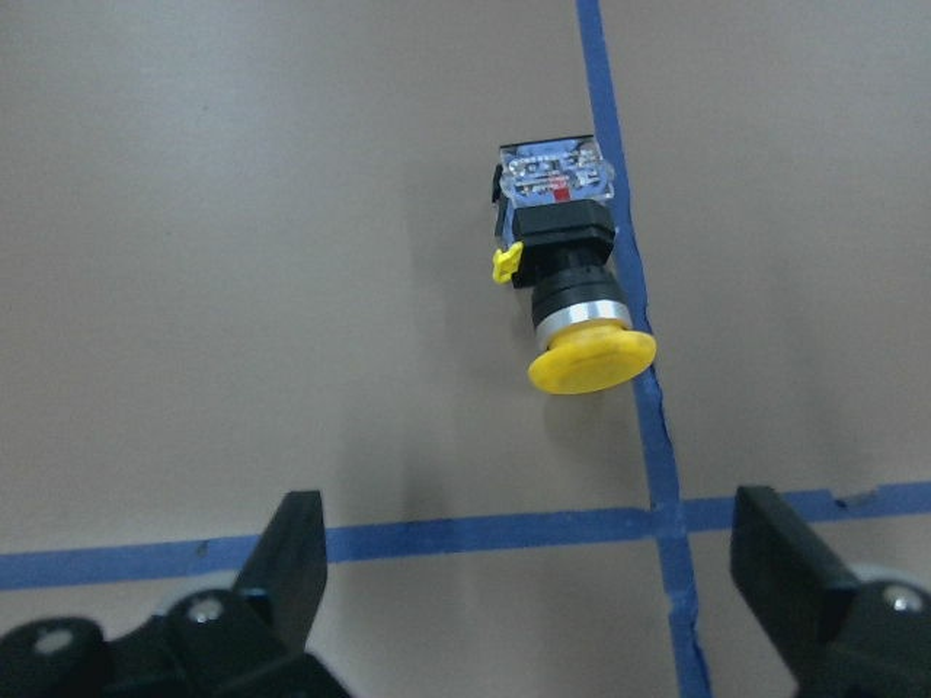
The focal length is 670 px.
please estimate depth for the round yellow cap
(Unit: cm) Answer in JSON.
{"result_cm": 18.7}
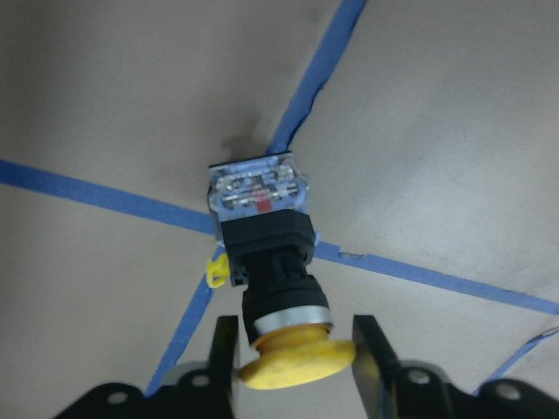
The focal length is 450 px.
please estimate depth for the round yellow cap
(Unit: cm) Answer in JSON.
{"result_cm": 13.1}
